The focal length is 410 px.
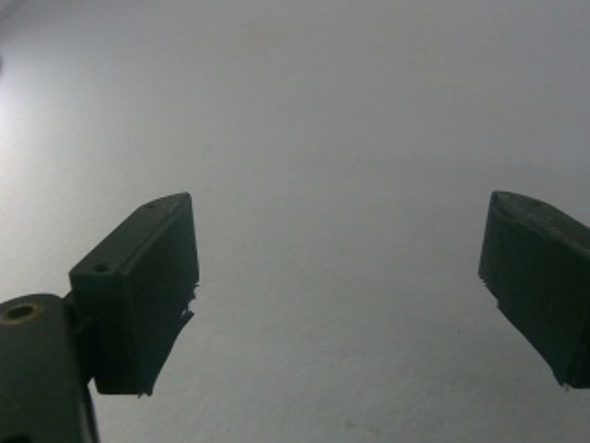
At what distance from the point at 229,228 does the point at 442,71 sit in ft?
0.447

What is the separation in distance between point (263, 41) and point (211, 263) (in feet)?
0.502

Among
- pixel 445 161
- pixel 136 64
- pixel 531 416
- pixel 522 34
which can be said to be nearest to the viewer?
pixel 531 416

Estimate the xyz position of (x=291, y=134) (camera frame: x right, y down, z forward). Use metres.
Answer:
(-0.002, -0.045, 0.210)

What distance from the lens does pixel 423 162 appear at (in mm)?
180

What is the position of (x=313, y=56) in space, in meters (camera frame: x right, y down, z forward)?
(0.011, -0.098, 0.240)

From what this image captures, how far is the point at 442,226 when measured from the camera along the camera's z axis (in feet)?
0.525

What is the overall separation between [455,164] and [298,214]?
0.237 feet

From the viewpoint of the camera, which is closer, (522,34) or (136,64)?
(522,34)

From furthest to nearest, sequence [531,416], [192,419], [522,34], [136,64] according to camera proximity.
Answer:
[136,64] → [522,34] → [192,419] → [531,416]

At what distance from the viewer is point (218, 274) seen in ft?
0.571

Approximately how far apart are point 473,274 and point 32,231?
21.5 cm

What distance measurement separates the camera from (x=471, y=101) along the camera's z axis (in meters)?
0.193

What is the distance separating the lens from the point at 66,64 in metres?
0.304

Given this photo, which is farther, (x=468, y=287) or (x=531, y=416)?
(x=468, y=287)

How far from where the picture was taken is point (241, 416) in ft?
0.458

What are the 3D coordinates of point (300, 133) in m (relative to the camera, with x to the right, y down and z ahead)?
(0.003, -0.046, 0.209)

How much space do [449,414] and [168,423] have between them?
9.6 centimetres

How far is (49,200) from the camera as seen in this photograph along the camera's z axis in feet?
0.739

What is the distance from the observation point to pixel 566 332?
73 millimetres

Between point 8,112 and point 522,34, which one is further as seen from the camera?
point 8,112

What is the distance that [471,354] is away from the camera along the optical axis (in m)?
0.131

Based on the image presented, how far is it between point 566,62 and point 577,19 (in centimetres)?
3.6
